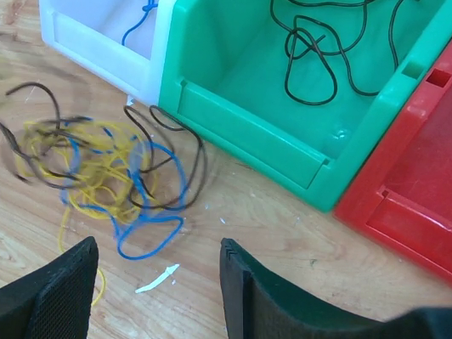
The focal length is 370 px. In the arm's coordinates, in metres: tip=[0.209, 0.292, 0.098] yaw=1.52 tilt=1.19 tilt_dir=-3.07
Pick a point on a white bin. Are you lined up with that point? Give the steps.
White bin: at (68, 19)
Spot straight below the gripper: (205, 273)
Error right in the image: about -0.083 m
Error up in the image: about 0.173 m
Image right, in the arm's axes = (cos(yaw), sin(yaw)) = (cos(1.52), sin(1.52)) = (0.051, 0.999)
Image up, in the arm's axes = (-sin(yaw), cos(yaw)) = (-0.999, 0.051)
Move = error right * image right + error up * image up = -0.083 * (0.051, 0.999) + 0.173 * (-0.999, 0.051) = (-0.177, -0.074) m
Goal = tip + move = (0.209, 0.292) + (-0.177, -0.074) = (0.032, 0.218) m
Length of the move = sqrt((-0.177)^2 + (-0.074)^2) = 0.192 m
Lined up (within 0.02 m)? 0.192 >= 0.02, so no
